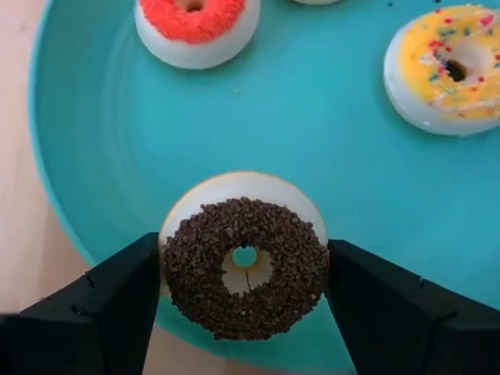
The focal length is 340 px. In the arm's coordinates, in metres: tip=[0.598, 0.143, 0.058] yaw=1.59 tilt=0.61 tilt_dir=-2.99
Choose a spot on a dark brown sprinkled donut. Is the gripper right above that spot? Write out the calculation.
Dark brown sprinkled donut: at (245, 268)
Spot straight below the gripper: (245, 249)
Gap right in the picture ≈ 0.000 m
Gap up in the picture ≈ -0.007 m
Picture right, in the arm's axes = (cos(yaw), sin(yaw)) = (cos(1.59), sin(1.59)) = (-0.019, 1.000)
Picture up, in the arm's axes = (-sin(yaw), cos(yaw)) = (-1.000, -0.019)
Move = gap right · picture right + gap up · picture up = 0.000 · (-0.019, 1.000) + (-0.007) · (-1.000, -0.019) = (0.007, 0.000) m
Goal = tip + move = (0.598, 0.143) + (0.007, 0.000) = (0.605, 0.143) m
Distance to move = √(0.007² + 0.000²) = 0.007 m
Lined up (within 0.02 m)? 0.007 < 0.02, so yes
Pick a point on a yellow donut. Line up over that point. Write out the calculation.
Yellow donut: at (461, 68)
Spot straight below the gripper: (245, 249)
Gap right in the picture ≈ 0.083 m
Gap up in the picture ≈ 0.066 m
Picture right, in the arm's axes = (cos(yaw), sin(yaw)) = (cos(1.59), sin(1.59)) = (-0.019, 1.000)
Picture up, in the arm's axes = (-sin(yaw), cos(yaw)) = (-1.000, -0.019)
Move = gap right · picture right + gap up · picture up = 0.083 · (-0.019, 1.000) + 0.066 · (-1.000, -0.019) = (-0.068, 0.082) m
Goal = tip + move = (0.598, 0.143) + (-0.068, 0.082) = (0.530, 0.225) m
Distance to move = √((-0.068)² + 0.082²) = 0.107 m
Already lined up (within 0.02 m)? 0.107 ≥ 0.02, so no
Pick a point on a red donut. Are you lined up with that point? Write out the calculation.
Red donut: at (190, 25)
Spot straight below the gripper: (245, 249)
Gap right in the picture ≈ -0.018 m
Gap up in the picture ≈ 0.079 m
Picture right, in the arm's axes = (cos(yaw), sin(yaw)) = (cos(1.59), sin(1.59)) = (-0.019, 1.000)
Picture up, in the arm's axes = (-sin(yaw), cos(yaw)) = (-1.000, -0.019)
Move = gap right · picture right + gap up · picture up = -0.018 · (-0.019, 1.000) + 0.079 · (-1.000, -0.019) = (-0.079, -0.020) m
Goal = tip + move = (0.598, 0.143) + (-0.079, -0.020) = (0.519, 0.123) m
Distance to move = √((-0.079)² + (-0.020)²) = 0.081 m
Lined up (within 0.02 m)? 0.081 ≥ 0.02, so no
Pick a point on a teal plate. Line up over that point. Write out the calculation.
Teal plate: at (96, 135)
Spot straight below the gripper: (245, 249)
Gap right in the picture ≈ -0.058 m
Gap up in the picture ≈ 0.045 m
Picture right, in the arm's axes = (cos(yaw), sin(yaw)) = (cos(1.59), sin(1.59)) = (-0.019, 1.000)
Picture up, in the arm's axes = (-sin(yaw), cos(yaw)) = (-1.000, -0.019)
Move = gap right · picture right + gap up · picture up = -0.058 · (-0.019, 1.000) + 0.045 · (-1.000, -0.019) = (-0.044, -0.059) m
Goal = tip + move = (0.598, 0.143) + (-0.044, -0.059) = (0.554, 0.084) m
Distance to move = √((-0.044)² + (-0.059)²) = 0.074 m
Already lined up (within 0.02 m)? 0.074 ≥ 0.02, so no
